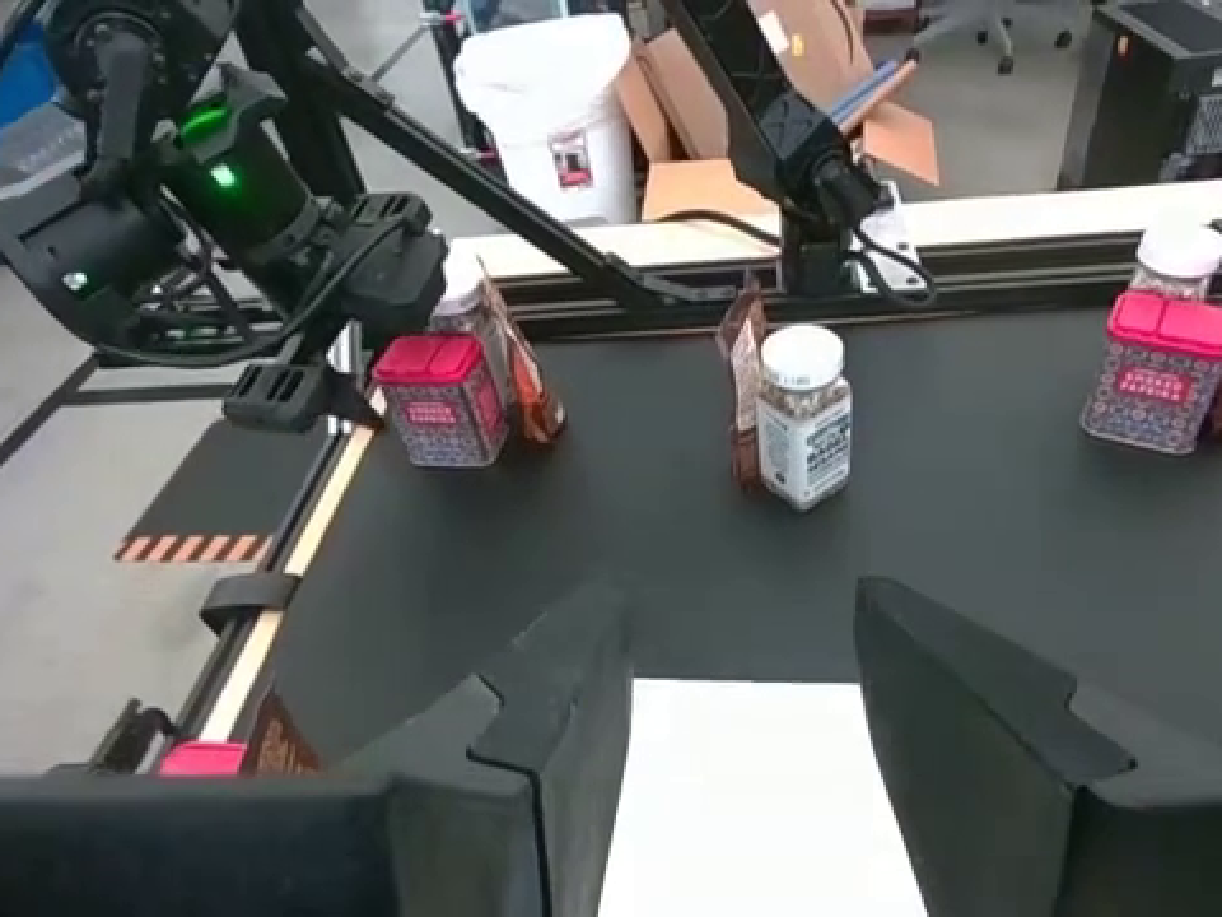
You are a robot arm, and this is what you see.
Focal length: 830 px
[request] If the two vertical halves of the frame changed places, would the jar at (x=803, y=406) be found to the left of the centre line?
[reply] yes
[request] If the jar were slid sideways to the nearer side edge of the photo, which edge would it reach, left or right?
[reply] right
